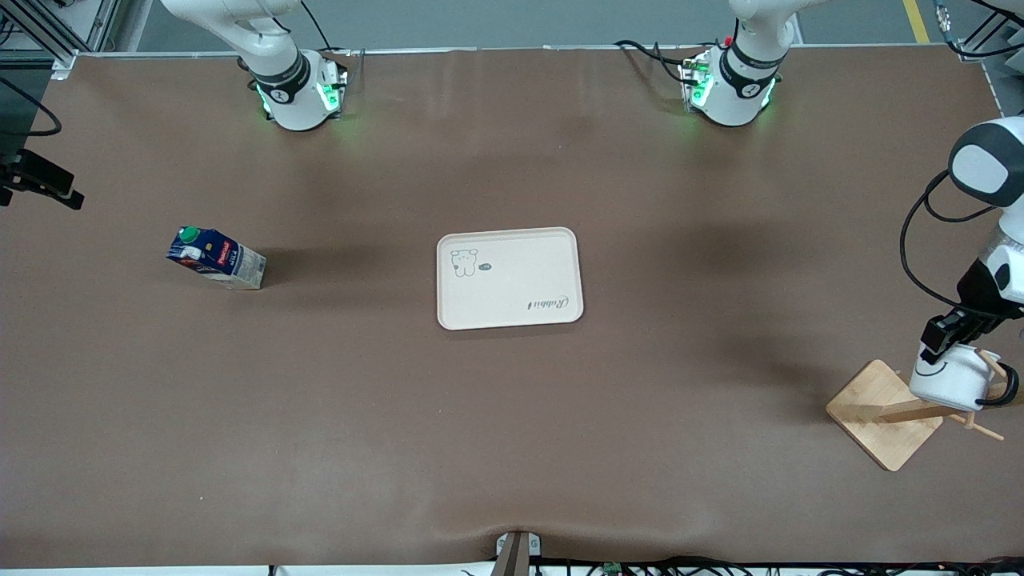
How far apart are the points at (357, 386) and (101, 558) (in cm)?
53.6
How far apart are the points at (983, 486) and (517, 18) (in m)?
2.341
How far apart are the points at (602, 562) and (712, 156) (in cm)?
90.5
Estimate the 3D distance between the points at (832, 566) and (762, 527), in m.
0.131
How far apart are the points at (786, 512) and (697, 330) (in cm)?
36.6
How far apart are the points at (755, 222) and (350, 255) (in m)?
0.902
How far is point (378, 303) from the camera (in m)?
1.129
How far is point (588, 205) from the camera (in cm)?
119.7
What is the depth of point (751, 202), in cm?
119.2
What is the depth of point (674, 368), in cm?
106.5
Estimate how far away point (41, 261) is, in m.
1.174
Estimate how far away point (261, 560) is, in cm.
95.2
